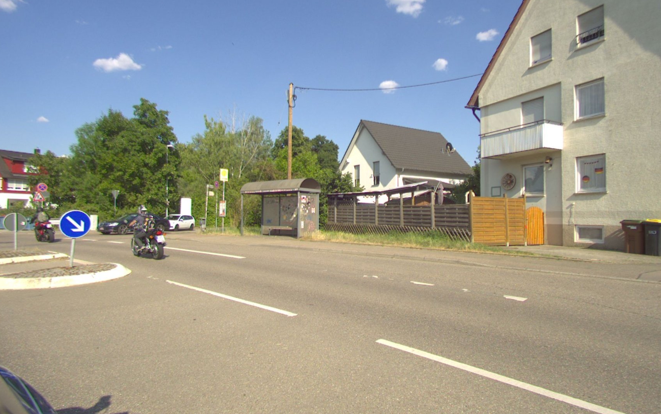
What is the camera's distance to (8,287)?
298 inches

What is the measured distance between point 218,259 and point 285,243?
4.77 m

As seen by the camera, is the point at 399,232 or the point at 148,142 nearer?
the point at 399,232

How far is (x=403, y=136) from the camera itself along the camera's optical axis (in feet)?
128

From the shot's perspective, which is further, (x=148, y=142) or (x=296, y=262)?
(x=148, y=142)

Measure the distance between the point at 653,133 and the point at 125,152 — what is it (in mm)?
38297

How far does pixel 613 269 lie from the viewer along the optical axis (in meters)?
8.99

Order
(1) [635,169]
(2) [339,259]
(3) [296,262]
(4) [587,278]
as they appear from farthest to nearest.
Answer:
(1) [635,169] → (2) [339,259] → (3) [296,262] → (4) [587,278]

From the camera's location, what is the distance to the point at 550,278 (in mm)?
8187

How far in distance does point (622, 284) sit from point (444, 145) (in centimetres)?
3523

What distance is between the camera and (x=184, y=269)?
10346 millimetres

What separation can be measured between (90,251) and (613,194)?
63.5 ft

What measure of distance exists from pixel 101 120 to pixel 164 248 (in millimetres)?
33356

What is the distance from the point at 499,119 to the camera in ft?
58.7

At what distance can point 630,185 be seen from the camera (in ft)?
42.1

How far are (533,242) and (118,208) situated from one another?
32.7 m

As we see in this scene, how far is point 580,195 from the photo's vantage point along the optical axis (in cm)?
1435

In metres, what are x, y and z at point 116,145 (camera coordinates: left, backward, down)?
(19.55, -35.72, -5.48)

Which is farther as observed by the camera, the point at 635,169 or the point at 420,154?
the point at 420,154

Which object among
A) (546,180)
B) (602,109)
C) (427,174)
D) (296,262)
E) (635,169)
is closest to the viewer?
(296,262)

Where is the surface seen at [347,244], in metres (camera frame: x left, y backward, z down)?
(-0.69, -15.66, 1.46)

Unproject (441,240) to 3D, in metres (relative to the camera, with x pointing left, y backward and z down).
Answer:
(-4.24, -14.67, 1.25)

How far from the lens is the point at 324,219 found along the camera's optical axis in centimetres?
2294
